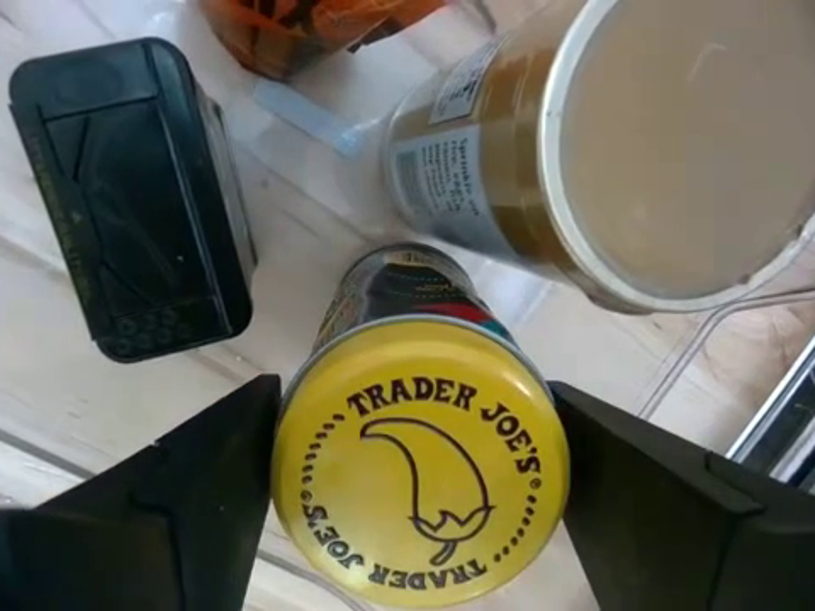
Between the black box near (131, 202) and the tan-topped can near (683, 145), the distance is 94 millimetres.
Side to side, the width of the yellow lid near (415, 457) is about 47 millimetres.
